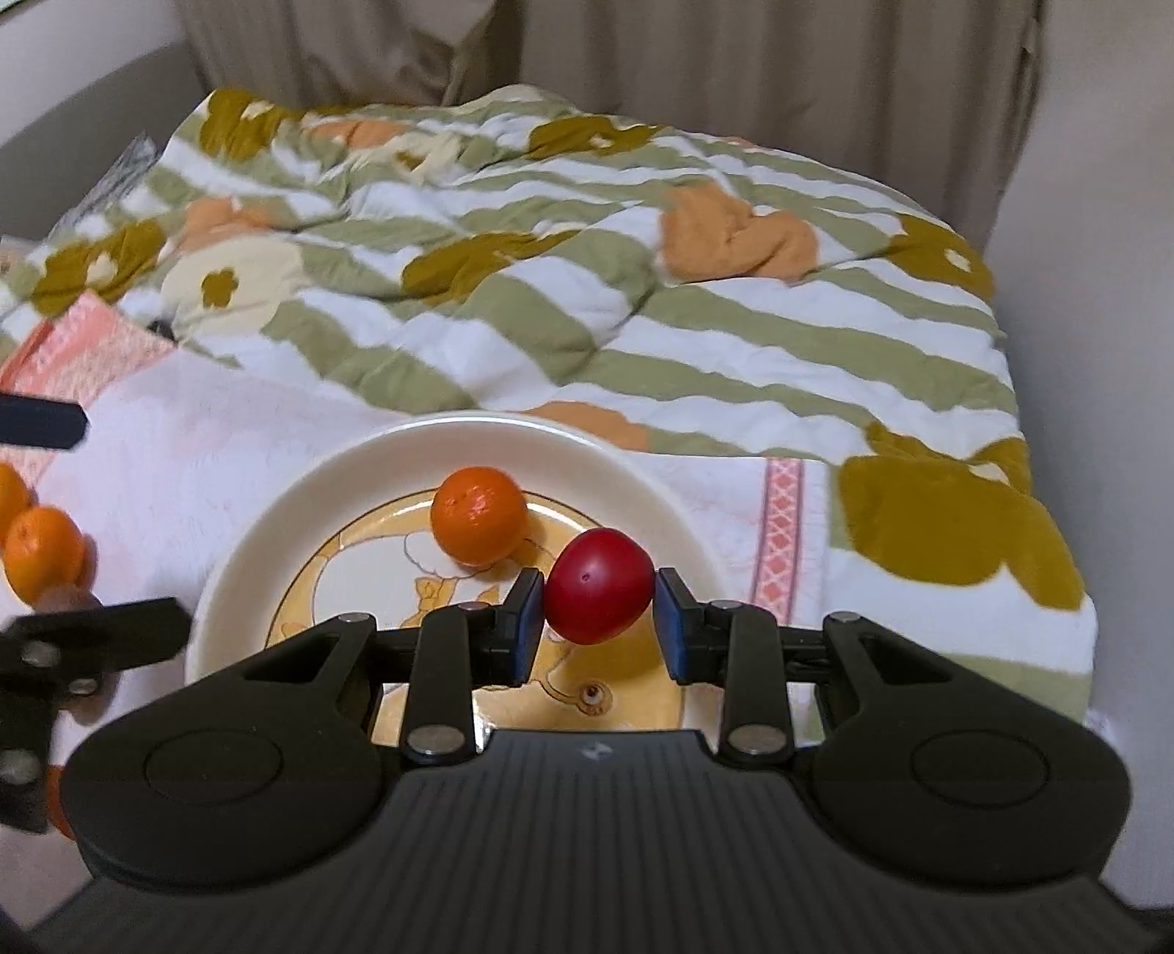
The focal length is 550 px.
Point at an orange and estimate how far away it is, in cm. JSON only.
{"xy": [478, 508], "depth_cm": 19.2}
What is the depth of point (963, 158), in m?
0.850
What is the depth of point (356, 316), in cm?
60.9
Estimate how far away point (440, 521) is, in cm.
19.6
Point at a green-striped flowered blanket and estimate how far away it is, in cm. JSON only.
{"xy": [478, 253], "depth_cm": 62.8}
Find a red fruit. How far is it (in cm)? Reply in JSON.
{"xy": [601, 581], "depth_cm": 13.5}
